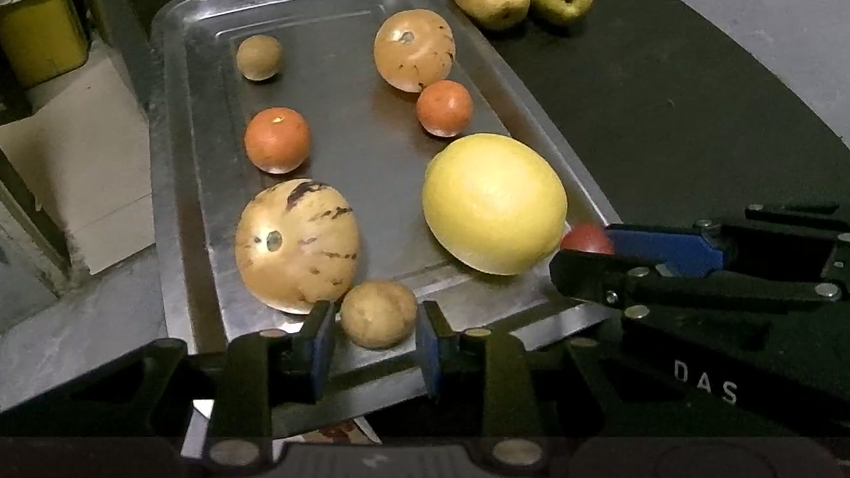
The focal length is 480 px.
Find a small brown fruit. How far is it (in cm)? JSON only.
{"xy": [259, 58], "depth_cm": 26.4}
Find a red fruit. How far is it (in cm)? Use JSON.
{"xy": [588, 240], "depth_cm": 17.8}
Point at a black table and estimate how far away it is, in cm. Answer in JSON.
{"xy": [666, 110], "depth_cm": 29.1}
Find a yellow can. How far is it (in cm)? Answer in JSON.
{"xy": [41, 32], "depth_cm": 123.3}
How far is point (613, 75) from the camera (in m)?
0.310
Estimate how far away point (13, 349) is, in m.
0.859
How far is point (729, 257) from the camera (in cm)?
13.9
